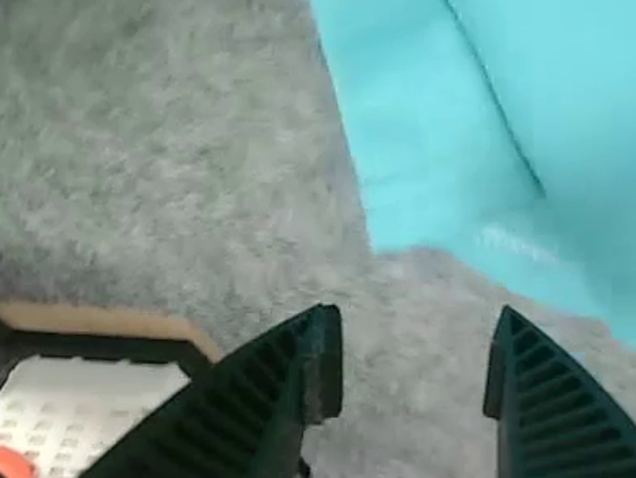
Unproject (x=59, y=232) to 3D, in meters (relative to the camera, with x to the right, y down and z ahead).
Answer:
(-0.073, -0.002, 0.215)

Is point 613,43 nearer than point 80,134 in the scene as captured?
Yes

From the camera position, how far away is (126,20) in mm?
173

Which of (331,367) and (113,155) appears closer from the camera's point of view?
(331,367)

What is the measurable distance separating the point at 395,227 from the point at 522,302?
4.3 centimetres

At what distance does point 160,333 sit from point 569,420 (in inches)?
6.22

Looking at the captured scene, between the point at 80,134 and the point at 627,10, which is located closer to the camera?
the point at 627,10

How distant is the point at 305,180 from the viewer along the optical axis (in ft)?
0.629

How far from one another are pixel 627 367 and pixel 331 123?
0.115m

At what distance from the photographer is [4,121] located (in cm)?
19.5

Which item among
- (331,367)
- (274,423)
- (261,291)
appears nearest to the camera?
(274,423)

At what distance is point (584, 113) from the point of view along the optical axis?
0.166 m

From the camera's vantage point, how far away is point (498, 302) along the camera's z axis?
0.207m

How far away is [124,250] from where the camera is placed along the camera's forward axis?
216 mm

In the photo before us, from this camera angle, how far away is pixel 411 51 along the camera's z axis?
165mm

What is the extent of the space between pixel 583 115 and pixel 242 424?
0.358ft

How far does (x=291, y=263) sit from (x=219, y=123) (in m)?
0.046

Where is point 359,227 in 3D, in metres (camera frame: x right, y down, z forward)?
(0.011, -0.003, 0.198)

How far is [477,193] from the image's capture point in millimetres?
185

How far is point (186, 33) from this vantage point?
0.567ft

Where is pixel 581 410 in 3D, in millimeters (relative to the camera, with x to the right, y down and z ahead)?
(36, 24, 101)

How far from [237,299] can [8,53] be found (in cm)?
8.9

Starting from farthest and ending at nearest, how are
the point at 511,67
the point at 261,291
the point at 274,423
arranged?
1. the point at 261,291
2. the point at 511,67
3. the point at 274,423
